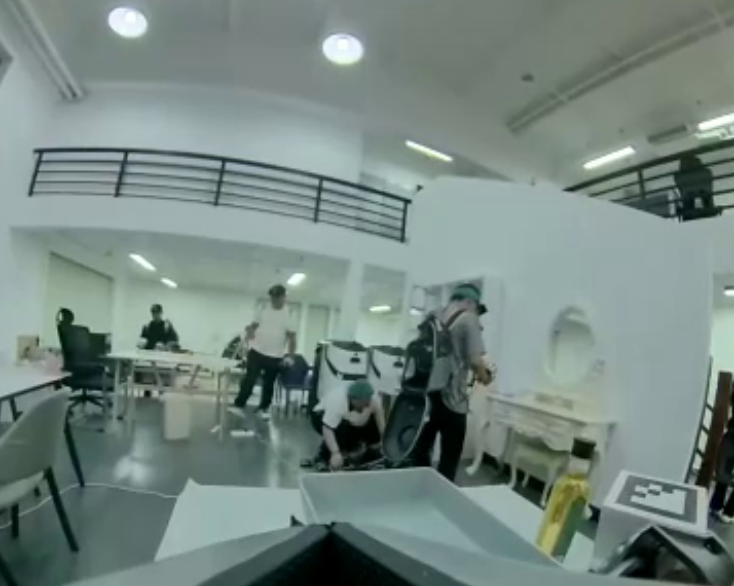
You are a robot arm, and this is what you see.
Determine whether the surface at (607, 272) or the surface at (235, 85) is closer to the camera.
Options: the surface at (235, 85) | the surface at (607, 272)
the surface at (607, 272)
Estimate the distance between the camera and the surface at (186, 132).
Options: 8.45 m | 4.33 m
4.33 m
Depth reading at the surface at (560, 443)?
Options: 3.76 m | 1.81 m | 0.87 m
1.81 m
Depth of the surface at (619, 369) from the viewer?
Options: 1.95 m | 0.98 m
1.95 m
